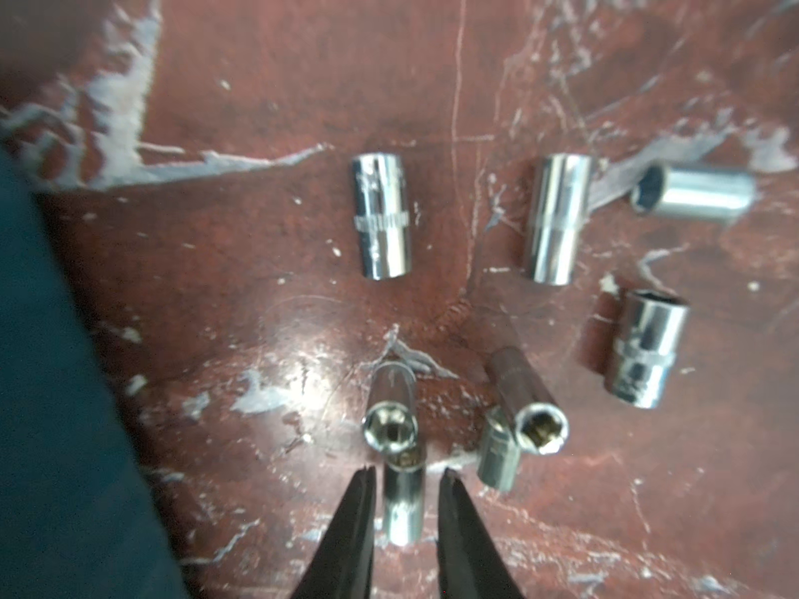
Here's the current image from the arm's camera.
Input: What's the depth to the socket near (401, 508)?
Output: 10 cm
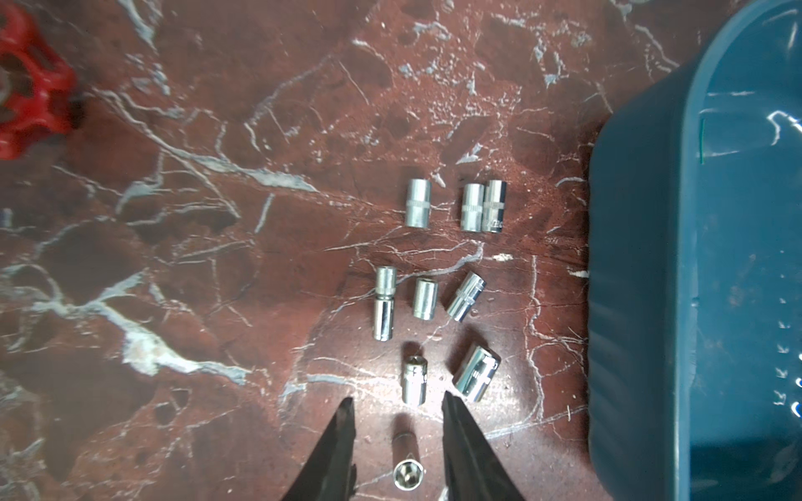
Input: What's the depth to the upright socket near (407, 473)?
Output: 15 cm
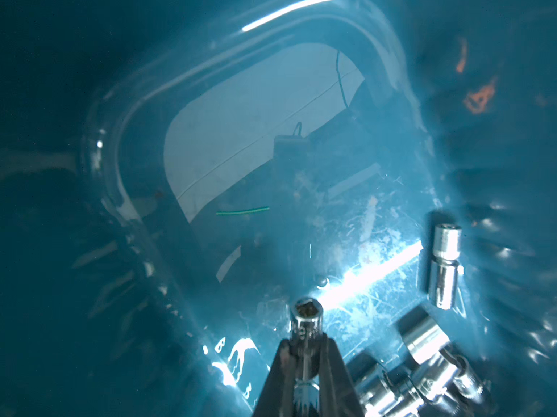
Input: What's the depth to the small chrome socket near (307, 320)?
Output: 9 cm
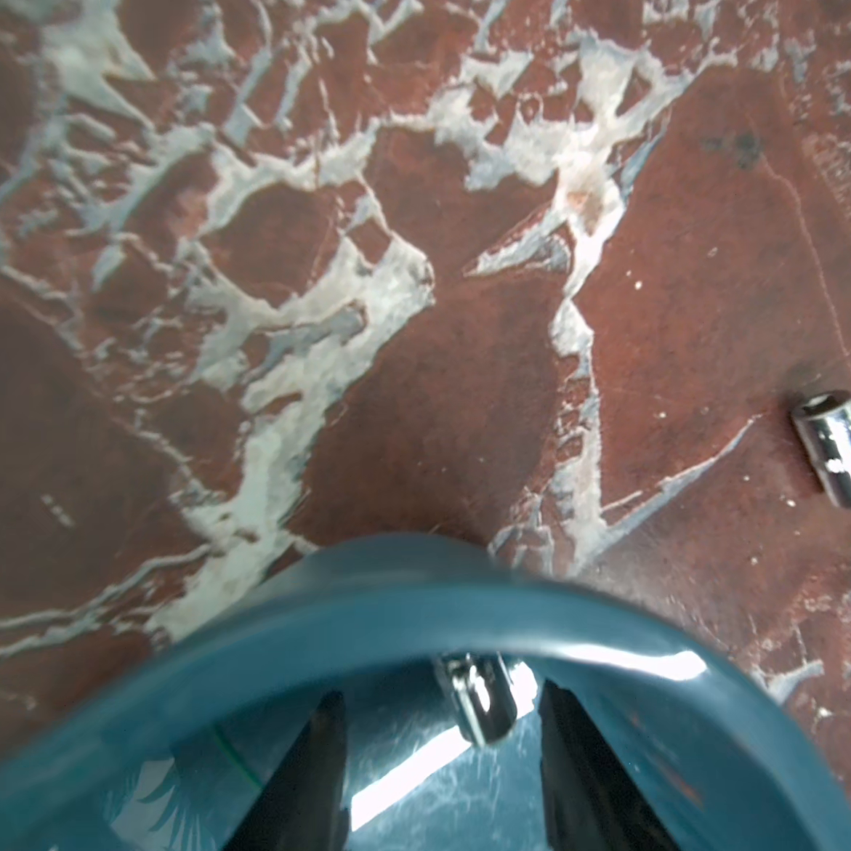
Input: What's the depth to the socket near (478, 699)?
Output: 10 cm
